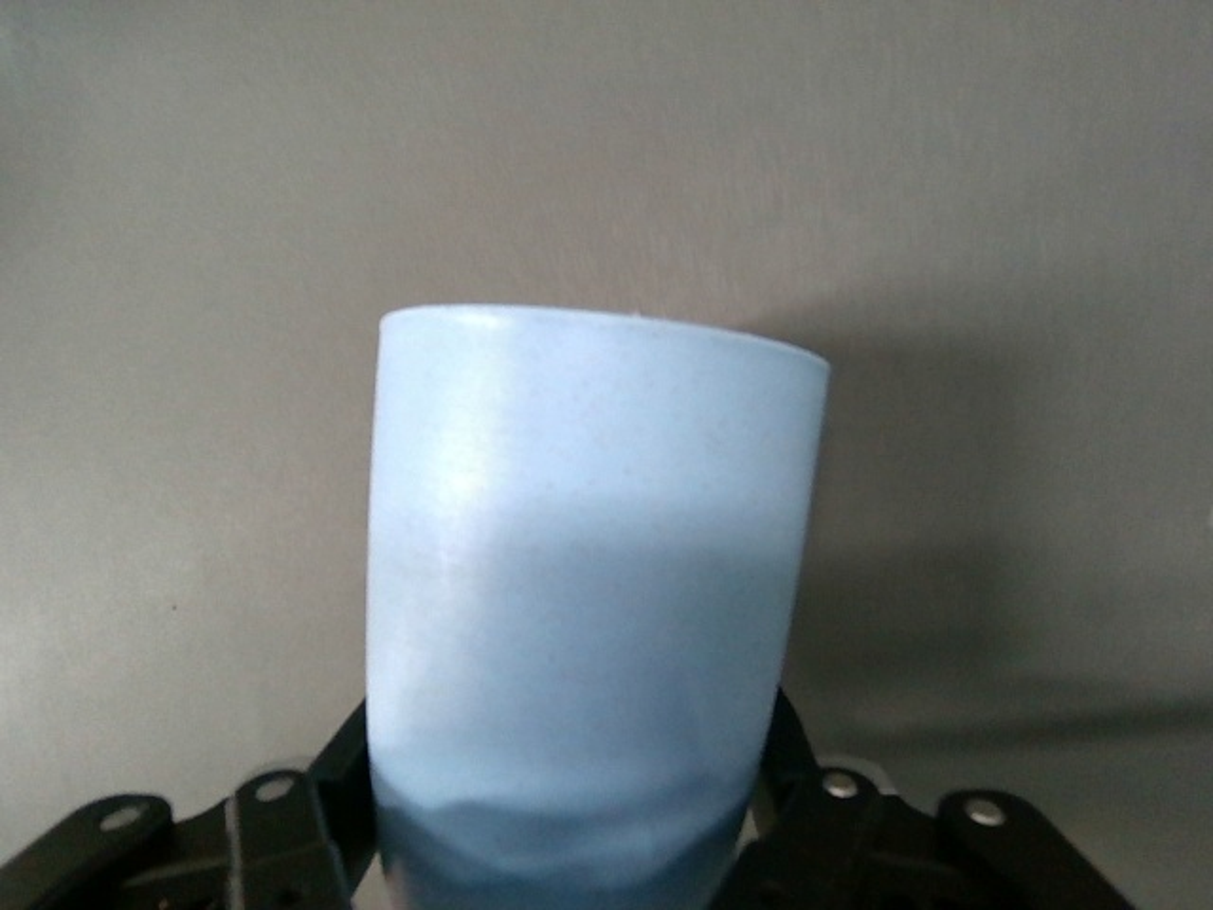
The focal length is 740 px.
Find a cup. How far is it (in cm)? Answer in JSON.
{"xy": [592, 478], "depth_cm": 8.4}
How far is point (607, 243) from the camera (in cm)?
19.5
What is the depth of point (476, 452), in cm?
8.6
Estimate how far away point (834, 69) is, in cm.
15.7
